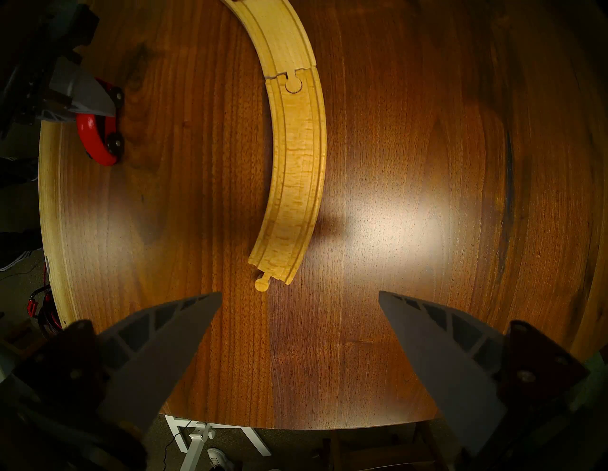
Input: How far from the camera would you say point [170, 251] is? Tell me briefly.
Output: Around 7.8 inches.
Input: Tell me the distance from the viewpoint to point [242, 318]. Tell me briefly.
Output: 8.2 inches or so.
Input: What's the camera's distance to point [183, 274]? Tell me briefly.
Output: 8.0 inches from the camera.
